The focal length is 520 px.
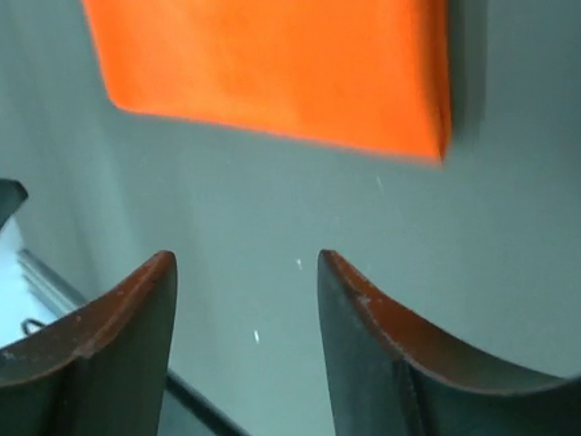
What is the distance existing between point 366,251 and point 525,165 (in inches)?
3.40

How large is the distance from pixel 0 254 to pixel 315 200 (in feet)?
2.44

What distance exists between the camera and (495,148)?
17.3cm

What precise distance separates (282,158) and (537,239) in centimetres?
11.9

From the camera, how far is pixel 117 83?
30.8 cm

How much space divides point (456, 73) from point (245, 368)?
10.79 inches

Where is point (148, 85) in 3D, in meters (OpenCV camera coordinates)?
(-0.079, -0.074, 0.282)

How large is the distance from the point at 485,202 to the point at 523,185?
15 millimetres

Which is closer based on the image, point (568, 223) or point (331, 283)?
point (331, 283)

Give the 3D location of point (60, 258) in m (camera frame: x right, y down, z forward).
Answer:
(-0.286, 0.051, 0.634)

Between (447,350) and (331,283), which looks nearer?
(447,350)

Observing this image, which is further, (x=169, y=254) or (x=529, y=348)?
(x=529, y=348)

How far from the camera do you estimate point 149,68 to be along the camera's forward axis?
274mm

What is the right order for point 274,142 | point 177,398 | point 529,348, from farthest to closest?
1. point 177,398
2. point 274,142
3. point 529,348

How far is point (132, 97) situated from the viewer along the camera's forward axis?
302 mm

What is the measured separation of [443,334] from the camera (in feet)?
0.30

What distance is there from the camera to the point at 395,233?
22.0 centimetres

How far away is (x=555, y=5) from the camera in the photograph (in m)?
0.14

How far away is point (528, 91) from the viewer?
157 millimetres

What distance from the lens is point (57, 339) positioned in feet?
0.27

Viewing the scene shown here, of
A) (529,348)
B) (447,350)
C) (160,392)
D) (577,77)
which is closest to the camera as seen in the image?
(447,350)

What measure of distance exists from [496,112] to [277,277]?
0.540 ft

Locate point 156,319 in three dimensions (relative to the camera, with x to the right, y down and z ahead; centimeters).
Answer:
(-2.9, 2.2, 11.1)
